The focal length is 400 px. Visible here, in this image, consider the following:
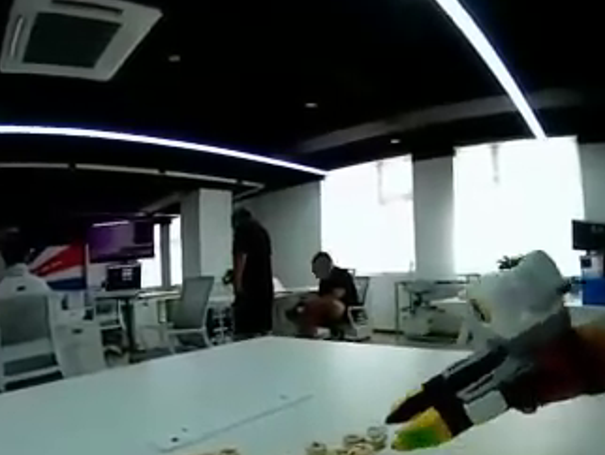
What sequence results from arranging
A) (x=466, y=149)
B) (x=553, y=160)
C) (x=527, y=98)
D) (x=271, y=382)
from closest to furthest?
(x=271, y=382), (x=527, y=98), (x=553, y=160), (x=466, y=149)

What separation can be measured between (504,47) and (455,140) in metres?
2.095

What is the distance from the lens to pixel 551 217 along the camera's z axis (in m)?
3.968

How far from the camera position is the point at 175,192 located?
700.7 centimetres

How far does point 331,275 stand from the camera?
4.084m

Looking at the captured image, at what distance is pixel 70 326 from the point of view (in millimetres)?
2471

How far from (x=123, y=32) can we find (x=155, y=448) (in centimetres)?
241.4

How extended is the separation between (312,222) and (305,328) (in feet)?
8.823

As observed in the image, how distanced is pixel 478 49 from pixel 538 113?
167.7cm

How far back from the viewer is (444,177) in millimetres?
4941

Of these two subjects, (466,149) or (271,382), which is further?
(466,149)

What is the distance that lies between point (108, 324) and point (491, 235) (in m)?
4.906

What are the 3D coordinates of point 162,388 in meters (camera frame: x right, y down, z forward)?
(-0.304, 0.309, 0.742)

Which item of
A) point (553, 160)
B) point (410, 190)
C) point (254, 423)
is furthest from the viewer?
point (410, 190)

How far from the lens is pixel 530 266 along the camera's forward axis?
0.282 metres

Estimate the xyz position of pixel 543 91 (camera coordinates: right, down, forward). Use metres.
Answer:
(2.285, -1.525, 3.327)

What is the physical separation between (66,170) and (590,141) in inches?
261.13

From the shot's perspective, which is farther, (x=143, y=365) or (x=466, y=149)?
(x=466, y=149)

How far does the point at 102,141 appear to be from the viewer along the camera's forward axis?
454.2cm

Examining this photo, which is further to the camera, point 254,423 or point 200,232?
point 200,232

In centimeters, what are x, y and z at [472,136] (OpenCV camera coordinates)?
(208.2, -124.9, 468.1)

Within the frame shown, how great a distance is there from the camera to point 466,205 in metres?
4.681

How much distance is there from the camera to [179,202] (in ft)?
22.969
